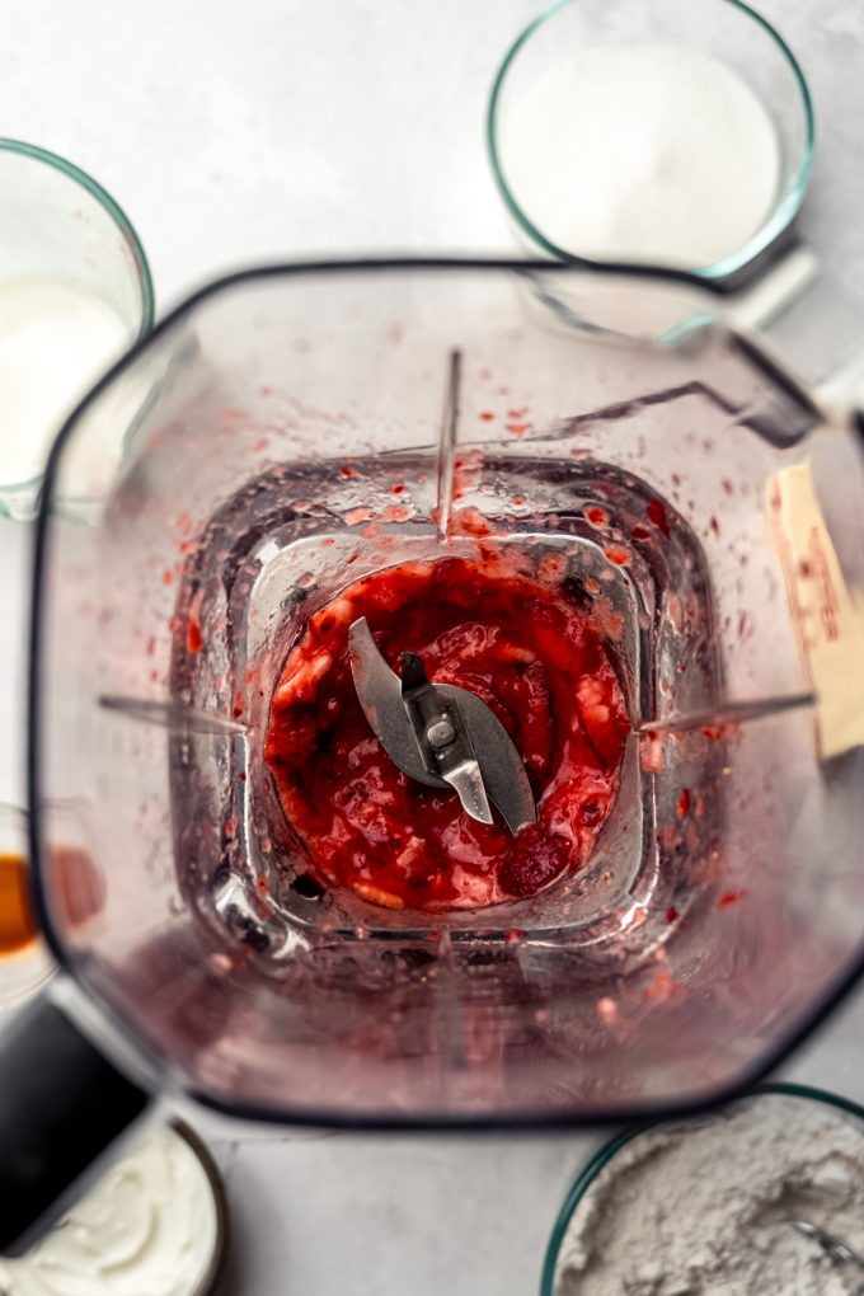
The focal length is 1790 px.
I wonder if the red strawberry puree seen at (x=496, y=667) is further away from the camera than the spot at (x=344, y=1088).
yes
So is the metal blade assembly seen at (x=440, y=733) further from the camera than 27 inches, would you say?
no
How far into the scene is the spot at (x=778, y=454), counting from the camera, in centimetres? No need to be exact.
Its depth is about 44 centimetres.
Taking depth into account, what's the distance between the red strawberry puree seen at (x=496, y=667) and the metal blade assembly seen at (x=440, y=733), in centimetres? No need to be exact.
About 3 centimetres, straight-line.
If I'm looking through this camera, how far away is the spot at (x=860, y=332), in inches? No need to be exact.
18 inches from the camera.
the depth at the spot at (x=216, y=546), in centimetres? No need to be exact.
It's 47 centimetres away.
